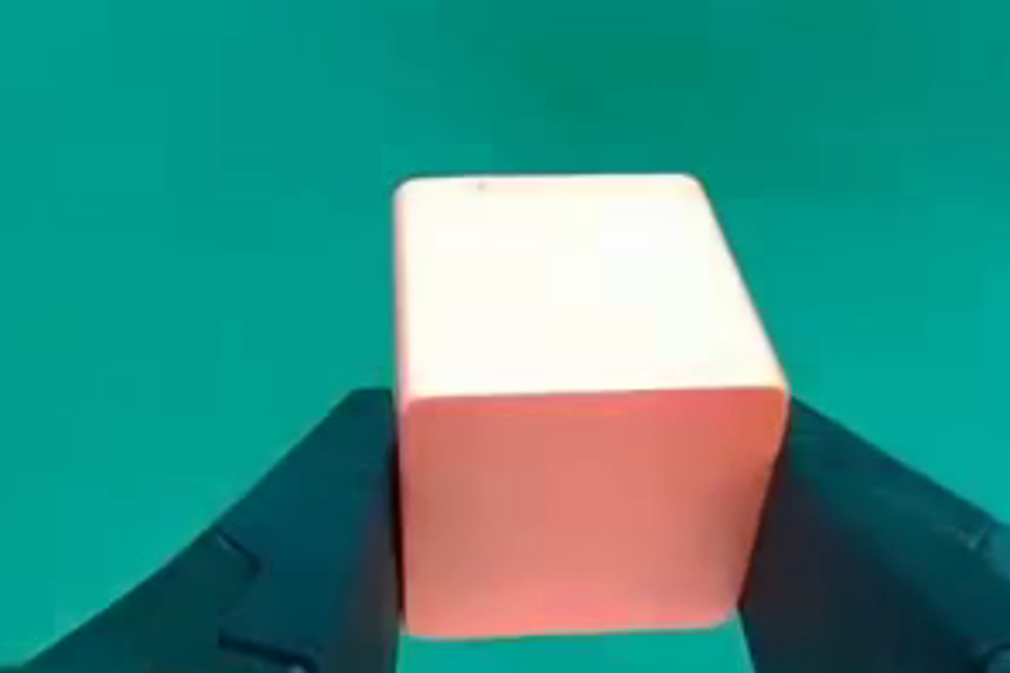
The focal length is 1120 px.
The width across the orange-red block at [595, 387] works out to 3 cm.
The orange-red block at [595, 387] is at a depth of 8 cm.
